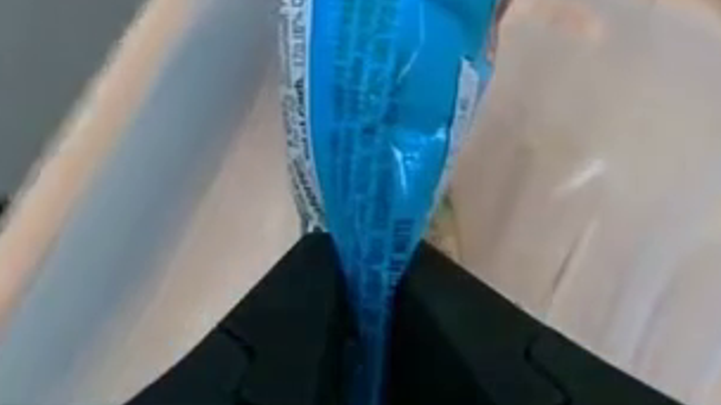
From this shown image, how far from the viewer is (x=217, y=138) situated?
0.253 meters

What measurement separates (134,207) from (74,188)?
20 millimetres

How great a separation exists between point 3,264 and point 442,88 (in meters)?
0.201

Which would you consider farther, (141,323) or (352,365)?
(141,323)

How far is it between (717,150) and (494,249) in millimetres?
81

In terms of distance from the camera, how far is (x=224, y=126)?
9.98 inches

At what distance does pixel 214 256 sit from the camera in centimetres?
25.2

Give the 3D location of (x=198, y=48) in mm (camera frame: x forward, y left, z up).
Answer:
(243, 53, 50)

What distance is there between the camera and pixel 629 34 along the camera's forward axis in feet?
0.879

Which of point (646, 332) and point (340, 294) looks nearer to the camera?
point (340, 294)

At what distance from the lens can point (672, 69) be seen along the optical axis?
0.875 ft

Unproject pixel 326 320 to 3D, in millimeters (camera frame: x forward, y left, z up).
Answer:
(78, 4, -12)

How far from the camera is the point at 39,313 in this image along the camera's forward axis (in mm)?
236

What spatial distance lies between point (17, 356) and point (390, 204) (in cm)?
18.8

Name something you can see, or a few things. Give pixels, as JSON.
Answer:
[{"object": "clear bin", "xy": [670, 152]}]

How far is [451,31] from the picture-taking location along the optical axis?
0.088 metres

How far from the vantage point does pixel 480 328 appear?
0.254 feet
